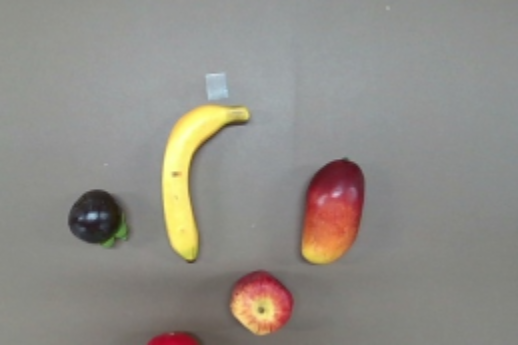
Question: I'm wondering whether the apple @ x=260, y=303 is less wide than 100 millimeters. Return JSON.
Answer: {"result": true}

